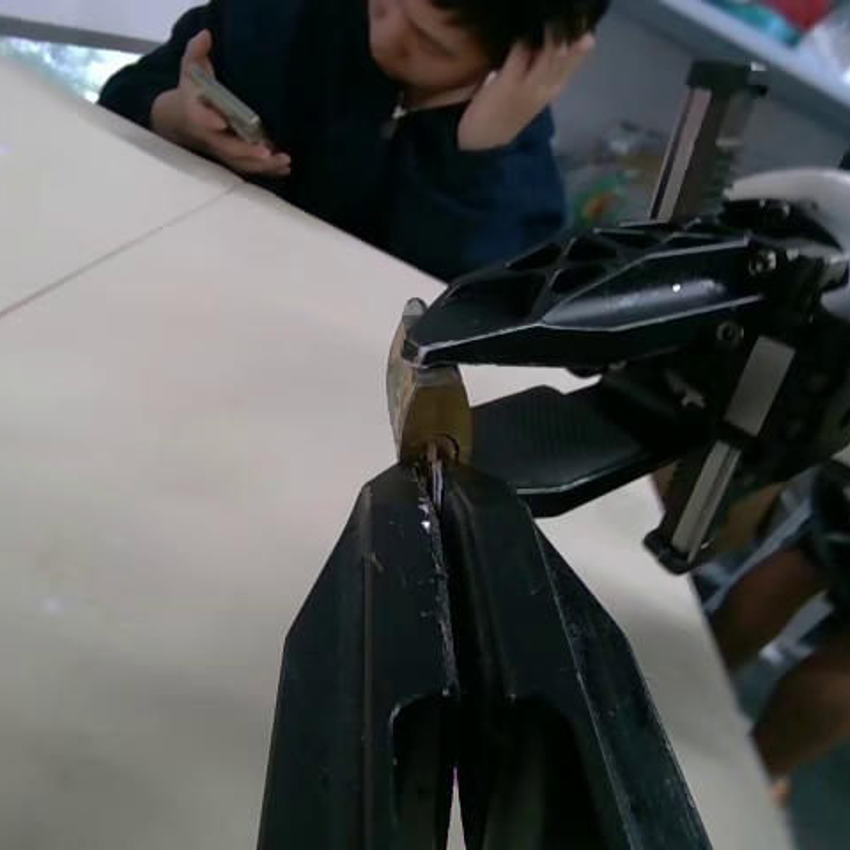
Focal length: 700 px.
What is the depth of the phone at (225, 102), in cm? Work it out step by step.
Real size ≈ 8.2 cm
Edges: (193, 70), (266, 144)
Size in the image = sqrt((266 - 193)^2 + (144 - 70)^2) = 104 px
Distance = focal length * real size / size in the image = 700 * 8.2 / 104 = 55.2 cm
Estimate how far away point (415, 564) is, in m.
0.069
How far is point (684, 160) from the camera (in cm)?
13.2
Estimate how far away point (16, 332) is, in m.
0.294
